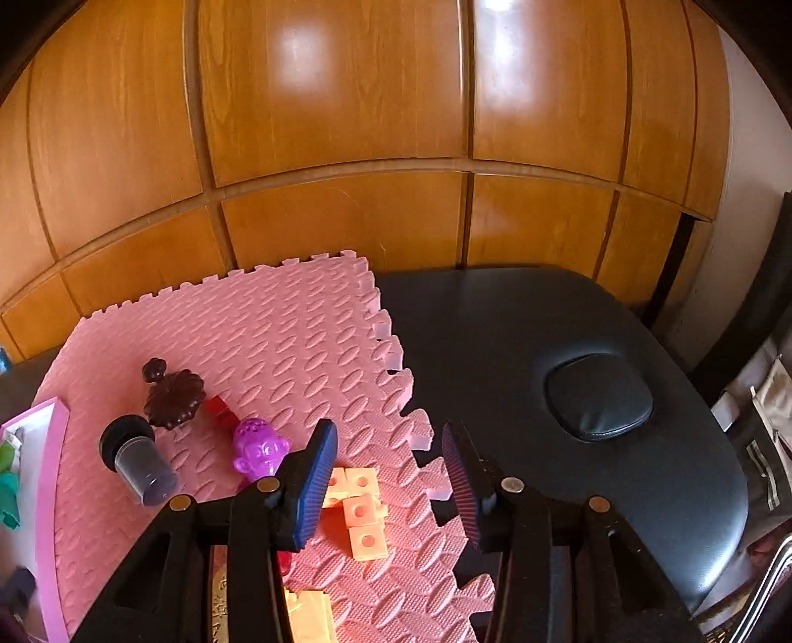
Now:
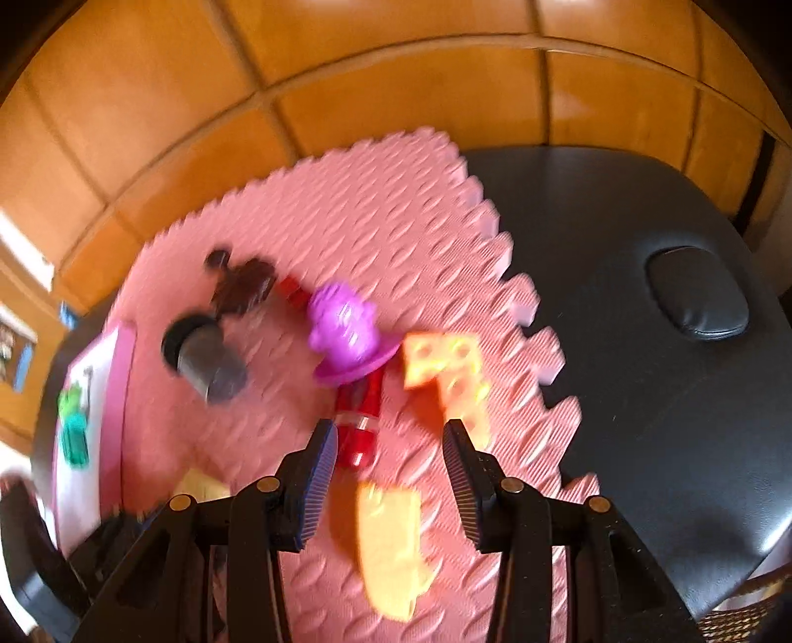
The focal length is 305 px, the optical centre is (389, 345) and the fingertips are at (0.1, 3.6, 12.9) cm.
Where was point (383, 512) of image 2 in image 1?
[300, 608]
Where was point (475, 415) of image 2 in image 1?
[375, 533]
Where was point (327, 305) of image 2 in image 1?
[250, 437]
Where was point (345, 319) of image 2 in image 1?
[265, 451]
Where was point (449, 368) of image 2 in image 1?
[352, 496]
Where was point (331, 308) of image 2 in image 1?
[254, 440]
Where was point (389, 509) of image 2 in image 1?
[306, 606]
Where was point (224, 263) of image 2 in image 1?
[160, 376]
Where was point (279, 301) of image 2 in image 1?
[206, 418]
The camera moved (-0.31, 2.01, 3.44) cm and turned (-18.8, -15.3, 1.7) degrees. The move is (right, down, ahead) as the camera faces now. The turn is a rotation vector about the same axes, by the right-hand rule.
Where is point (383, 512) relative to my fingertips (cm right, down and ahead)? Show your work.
In image 1: (300, 608)
Lens distortion: too large to triangulate
Depth ≈ 12.4 cm
Right of the camera ≈ -0.3 cm
Down from the camera ≈ 7.6 cm
From the fingertips = (right, down, depth) - fingertips = (-0.3, 7.6, 12.4) - (0.1, 3.6, 12.9) = (-0.4, 4.0, -0.5) cm
Would closing now pinch that exact spot? no
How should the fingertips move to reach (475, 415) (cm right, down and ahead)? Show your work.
In image 1: (375, 533)
Lens distortion: too large to triangulate
Depth ≈ 14.1 cm
Right of the camera ≈ 4.1 cm
Down from the camera ≈ 3.4 cm
From the fingertips = (right, down, depth) - fingertips = (4.1, 3.4, 14.1) - (0.1, 3.6, 12.9) = (4.0, -0.2, 1.2) cm
Would closing now pinch that exact spot? maybe
